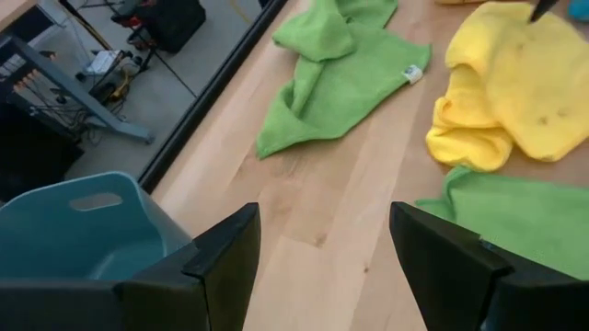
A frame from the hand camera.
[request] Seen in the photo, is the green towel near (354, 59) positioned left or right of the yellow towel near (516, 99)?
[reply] left
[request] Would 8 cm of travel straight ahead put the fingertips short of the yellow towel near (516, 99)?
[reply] yes
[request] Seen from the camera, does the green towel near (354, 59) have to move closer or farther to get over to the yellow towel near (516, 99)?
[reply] closer
